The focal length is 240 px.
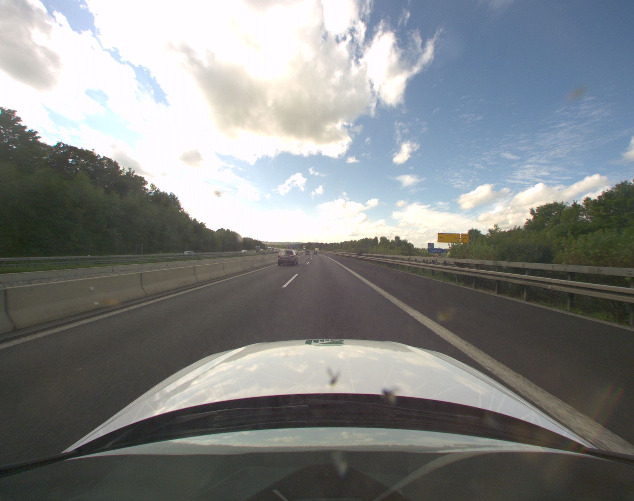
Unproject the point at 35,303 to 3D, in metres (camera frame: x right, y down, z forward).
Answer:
(-6.33, 1.19, 5.25)

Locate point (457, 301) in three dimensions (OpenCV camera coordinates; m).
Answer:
(4.06, 1.53, 7.07)

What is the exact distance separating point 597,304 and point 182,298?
11907 mm

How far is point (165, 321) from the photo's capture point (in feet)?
17.3

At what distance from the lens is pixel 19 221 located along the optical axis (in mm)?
30500

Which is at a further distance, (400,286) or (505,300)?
(400,286)

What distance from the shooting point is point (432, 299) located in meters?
7.47

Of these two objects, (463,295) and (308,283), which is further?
(308,283)

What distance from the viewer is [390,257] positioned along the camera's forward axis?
80.5 feet

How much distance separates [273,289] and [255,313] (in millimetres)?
3984

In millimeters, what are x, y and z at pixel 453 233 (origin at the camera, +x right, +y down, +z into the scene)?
(35305, -4108, 63285)

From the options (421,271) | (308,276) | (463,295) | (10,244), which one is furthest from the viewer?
(10,244)

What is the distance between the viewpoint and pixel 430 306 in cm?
638

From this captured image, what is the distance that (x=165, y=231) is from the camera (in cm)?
6114

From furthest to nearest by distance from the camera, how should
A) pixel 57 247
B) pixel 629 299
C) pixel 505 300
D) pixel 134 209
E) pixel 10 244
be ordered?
pixel 134 209, pixel 57 247, pixel 10 244, pixel 505 300, pixel 629 299

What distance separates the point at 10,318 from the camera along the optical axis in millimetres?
4788

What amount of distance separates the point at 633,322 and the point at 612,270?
1.14 m

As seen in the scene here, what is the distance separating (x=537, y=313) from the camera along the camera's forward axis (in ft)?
18.4

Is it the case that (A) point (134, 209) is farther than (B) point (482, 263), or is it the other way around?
(A) point (134, 209)

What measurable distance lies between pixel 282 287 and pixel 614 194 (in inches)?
1919

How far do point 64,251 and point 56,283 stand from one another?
145 ft

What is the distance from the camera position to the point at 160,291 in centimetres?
909

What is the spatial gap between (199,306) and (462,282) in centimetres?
1096
